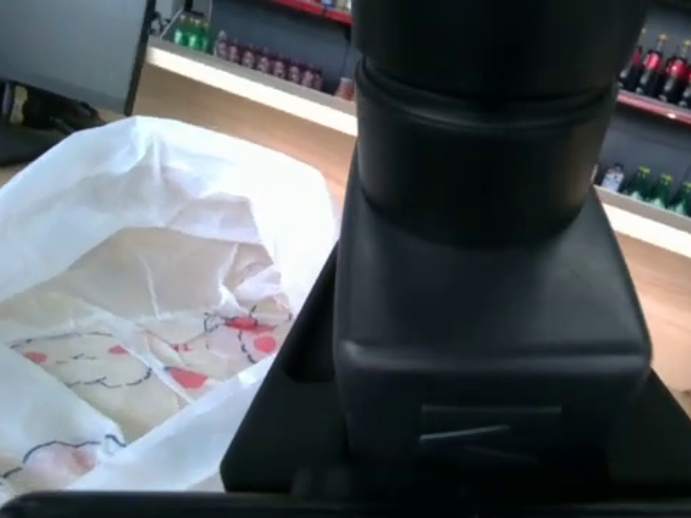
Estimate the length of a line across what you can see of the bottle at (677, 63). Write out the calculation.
True size ~ 23.9 cm
Opposite edges: (666, 101), (685, 40)
Size in pixels = sqrt((685 - 666)**2 + (101 - 40)**2) = 64 px
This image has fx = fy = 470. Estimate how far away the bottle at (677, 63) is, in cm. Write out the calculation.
Distance from the camera = focal length * true size / size in pixels = 470 * 23.9 / 64 = 175.5 cm
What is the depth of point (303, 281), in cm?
38.3
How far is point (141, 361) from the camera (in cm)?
31.8
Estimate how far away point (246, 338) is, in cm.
37.3
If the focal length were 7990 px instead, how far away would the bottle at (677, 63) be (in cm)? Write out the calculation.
Distance from the camera = focal length * true size / size in pixels = 7990 * 23.9 / 64 = 2983.8 cm
